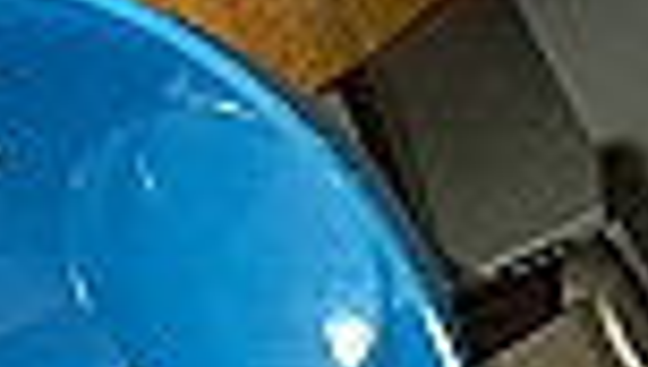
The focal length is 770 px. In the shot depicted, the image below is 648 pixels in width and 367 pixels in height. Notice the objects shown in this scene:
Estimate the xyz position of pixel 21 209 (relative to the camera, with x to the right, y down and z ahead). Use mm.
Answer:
(-76, 6, 196)

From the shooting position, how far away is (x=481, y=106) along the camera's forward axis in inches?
25.45

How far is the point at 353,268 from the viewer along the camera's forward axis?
182mm

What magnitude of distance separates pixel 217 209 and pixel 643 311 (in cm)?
38.0

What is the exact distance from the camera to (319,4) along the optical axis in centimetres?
103.4

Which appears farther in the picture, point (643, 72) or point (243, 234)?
point (643, 72)

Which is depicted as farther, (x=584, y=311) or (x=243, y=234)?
(x=584, y=311)

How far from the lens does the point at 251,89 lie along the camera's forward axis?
12.4 cm

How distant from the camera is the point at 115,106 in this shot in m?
0.187

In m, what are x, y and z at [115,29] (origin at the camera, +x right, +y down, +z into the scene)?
(-0.041, -0.031, 0.154)

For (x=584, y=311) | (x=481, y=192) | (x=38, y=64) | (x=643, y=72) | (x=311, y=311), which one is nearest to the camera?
(x=38, y=64)

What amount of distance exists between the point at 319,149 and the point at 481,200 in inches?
21.38

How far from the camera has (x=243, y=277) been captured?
0.195 meters

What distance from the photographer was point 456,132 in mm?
667

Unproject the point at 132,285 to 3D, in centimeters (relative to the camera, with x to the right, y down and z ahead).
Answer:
(-5.0, 2.7, 20.5)

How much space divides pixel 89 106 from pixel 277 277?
0.200 feet

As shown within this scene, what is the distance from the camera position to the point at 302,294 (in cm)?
18.9

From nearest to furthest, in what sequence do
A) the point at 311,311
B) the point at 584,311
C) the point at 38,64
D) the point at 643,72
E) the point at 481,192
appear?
the point at 38,64
the point at 311,311
the point at 584,311
the point at 643,72
the point at 481,192

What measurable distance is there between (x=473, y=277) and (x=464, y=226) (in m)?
0.045

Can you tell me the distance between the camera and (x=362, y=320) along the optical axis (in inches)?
7.26

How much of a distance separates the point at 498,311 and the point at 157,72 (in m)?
0.385

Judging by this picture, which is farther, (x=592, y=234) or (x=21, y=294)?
(x=592, y=234)
